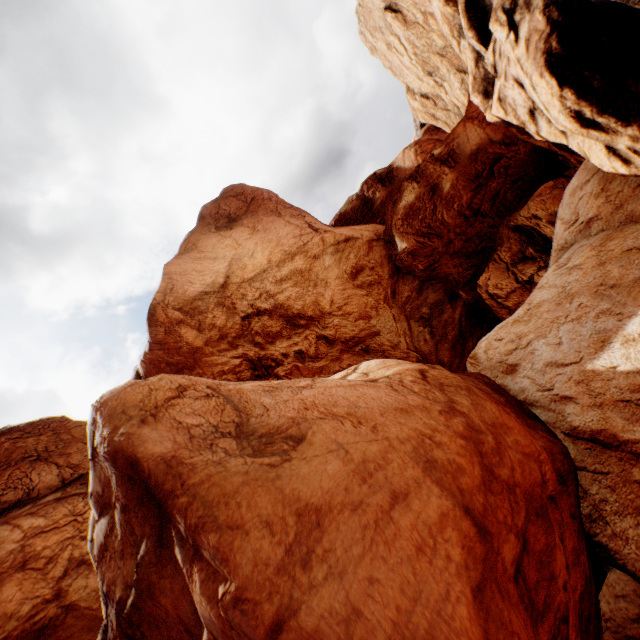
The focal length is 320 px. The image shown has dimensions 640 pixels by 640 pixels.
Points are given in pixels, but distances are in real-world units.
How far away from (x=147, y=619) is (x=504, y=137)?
20727 millimetres

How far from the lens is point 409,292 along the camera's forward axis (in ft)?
63.0

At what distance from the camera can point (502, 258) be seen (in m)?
15.4

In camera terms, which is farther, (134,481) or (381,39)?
(381,39)

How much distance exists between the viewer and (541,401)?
801cm

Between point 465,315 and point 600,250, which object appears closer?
point 600,250

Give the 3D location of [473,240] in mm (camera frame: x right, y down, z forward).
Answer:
(8522, -4414, 17766)

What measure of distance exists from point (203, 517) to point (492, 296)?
1542 cm

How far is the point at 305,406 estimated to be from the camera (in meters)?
5.74

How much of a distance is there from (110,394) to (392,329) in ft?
48.5

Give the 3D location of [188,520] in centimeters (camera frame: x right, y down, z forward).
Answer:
(-157, 239, 382)

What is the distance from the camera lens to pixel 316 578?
310 cm

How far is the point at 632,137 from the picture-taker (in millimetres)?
6496

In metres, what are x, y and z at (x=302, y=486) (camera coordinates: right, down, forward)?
(-0.22, 2.05, 3.95)

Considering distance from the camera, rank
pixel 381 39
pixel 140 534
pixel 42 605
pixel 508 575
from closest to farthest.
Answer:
1. pixel 508 575
2. pixel 140 534
3. pixel 42 605
4. pixel 381 39

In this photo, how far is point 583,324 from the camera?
7.23m

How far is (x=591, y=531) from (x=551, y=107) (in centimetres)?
947

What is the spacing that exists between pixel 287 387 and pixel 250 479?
2837mm

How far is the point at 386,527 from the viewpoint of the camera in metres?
3.50

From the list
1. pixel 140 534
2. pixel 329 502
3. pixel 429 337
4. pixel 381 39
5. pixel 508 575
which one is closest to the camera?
pixel 329 502

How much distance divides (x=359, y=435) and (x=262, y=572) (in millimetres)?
2161

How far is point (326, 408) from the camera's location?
18.5 feet
